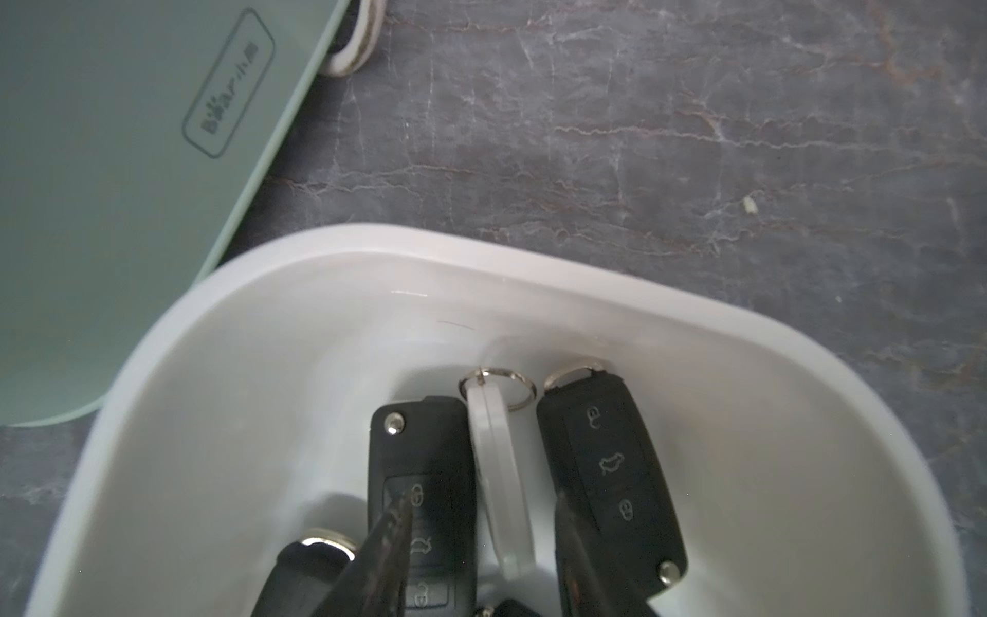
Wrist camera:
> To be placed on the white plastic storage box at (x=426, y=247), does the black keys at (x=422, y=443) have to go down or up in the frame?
up
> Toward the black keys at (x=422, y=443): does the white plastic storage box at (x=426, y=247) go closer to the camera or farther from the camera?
farther
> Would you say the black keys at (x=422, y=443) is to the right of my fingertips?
no
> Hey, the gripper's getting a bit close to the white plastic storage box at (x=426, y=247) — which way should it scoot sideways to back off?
right
